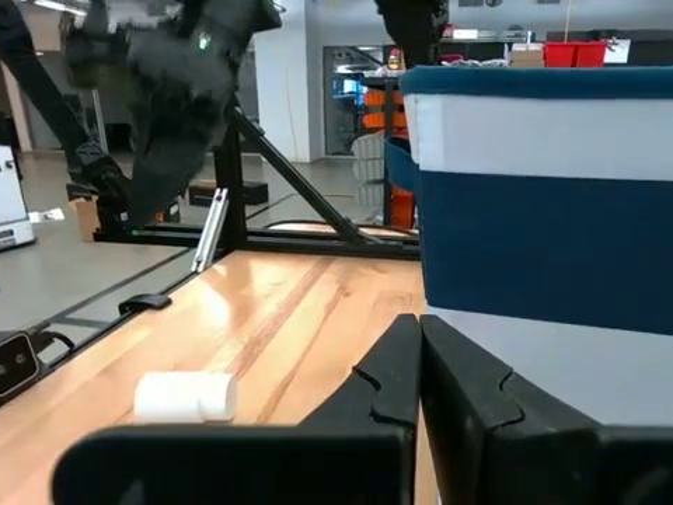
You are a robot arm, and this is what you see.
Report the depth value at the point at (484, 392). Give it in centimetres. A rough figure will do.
7 centimetres
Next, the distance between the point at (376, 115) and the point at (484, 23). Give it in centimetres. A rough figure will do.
224 centimetres
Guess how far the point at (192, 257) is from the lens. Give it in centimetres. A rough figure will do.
77 centimetres
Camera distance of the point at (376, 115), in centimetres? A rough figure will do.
272 centimetres
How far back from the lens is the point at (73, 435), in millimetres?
372 millimetres
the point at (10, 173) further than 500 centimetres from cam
no
